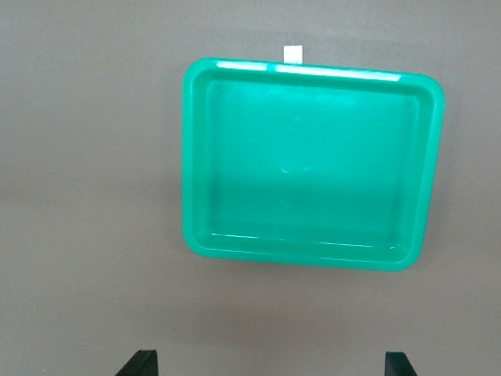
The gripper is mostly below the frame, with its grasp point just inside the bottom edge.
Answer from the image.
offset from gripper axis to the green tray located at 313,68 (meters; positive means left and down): [-0.03, -0.21]
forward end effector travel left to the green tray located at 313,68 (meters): 0.33
